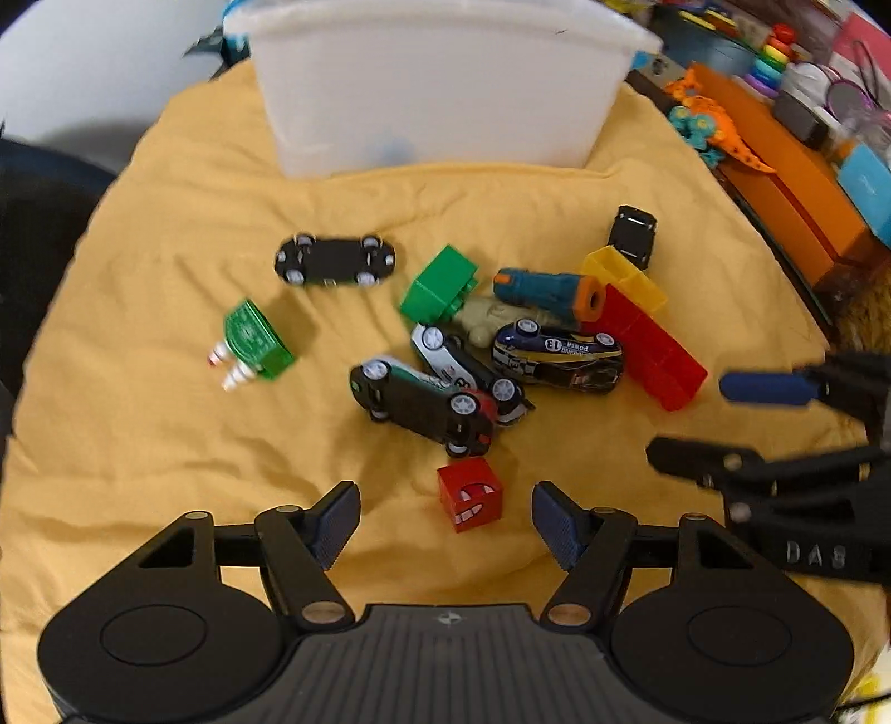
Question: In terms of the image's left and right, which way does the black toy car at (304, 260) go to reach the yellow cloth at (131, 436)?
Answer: Left.

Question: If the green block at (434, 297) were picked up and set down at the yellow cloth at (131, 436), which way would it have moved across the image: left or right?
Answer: Left.

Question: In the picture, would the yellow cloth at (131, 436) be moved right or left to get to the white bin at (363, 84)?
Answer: Right.

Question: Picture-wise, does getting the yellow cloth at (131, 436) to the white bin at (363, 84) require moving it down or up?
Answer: Up.

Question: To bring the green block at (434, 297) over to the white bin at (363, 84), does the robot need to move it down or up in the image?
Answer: Up.

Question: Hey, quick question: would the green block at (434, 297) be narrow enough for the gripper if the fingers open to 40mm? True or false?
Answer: True.

